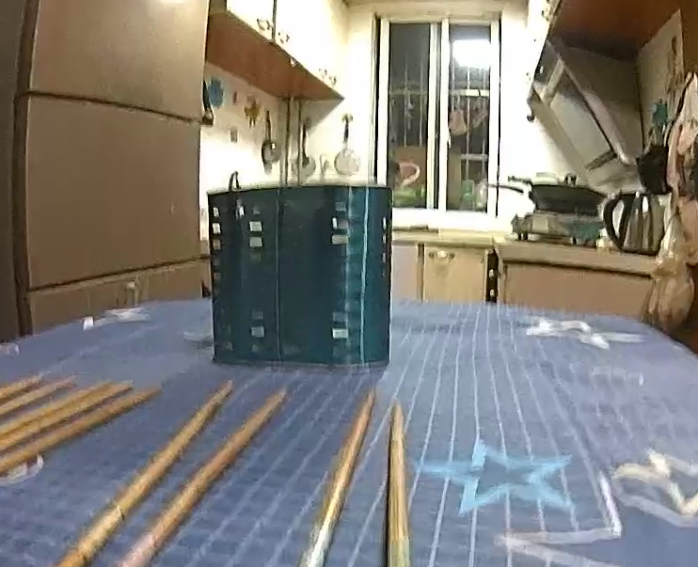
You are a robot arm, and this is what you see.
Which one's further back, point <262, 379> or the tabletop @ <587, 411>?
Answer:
point <262, 379>
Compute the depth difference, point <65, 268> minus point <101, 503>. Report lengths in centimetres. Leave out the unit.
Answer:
76.0
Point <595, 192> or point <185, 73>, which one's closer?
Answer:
point <185, 73>
